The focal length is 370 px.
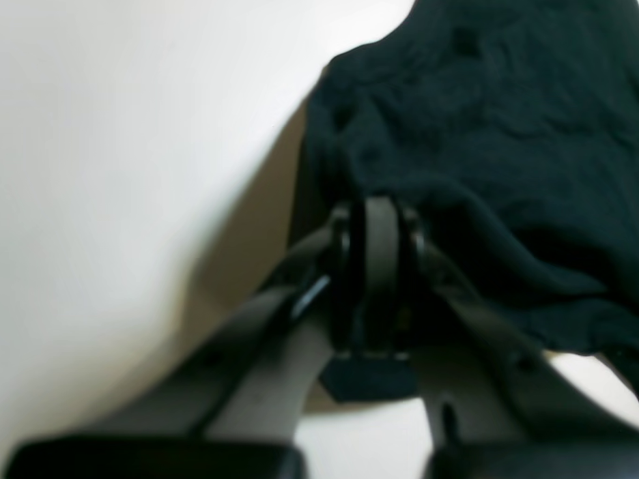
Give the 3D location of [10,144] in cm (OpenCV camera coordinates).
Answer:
(-12.7, -3.9, 17.0)

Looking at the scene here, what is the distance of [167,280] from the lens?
17.6cm

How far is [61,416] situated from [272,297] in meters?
0.131

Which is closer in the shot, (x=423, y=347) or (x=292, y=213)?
(x=423, y=347)

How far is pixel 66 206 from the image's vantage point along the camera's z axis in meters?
0.171

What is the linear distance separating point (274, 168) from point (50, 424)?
0.143 meters

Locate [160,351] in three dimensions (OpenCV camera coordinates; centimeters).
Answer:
(-6.8, 4.9, 17.0)

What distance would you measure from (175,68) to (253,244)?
0.097 metres

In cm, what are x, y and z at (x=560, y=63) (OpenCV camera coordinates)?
(19.0, -14.0, 27.2)

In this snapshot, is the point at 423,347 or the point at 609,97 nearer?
the point at 423,347

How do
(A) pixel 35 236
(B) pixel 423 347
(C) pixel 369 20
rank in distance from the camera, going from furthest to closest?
1. (C) pixel 369 20
2. (A) pixel 35 236
3. (B) pixel 423 347

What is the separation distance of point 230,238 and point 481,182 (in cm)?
15.5

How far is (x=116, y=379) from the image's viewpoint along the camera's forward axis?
16.3 cm

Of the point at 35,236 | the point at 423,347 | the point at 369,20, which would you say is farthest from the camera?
the point at 369,20

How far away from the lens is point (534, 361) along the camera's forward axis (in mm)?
59

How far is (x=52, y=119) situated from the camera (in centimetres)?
17.7

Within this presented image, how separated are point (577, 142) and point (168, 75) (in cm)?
28.1

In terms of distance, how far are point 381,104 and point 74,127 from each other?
150 millimetres

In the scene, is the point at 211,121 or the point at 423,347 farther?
the point at 211,121

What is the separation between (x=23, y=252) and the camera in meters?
0.164

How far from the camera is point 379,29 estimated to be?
0.237 m

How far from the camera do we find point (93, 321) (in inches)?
6.51

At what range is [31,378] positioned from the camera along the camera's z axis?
15.6 cm
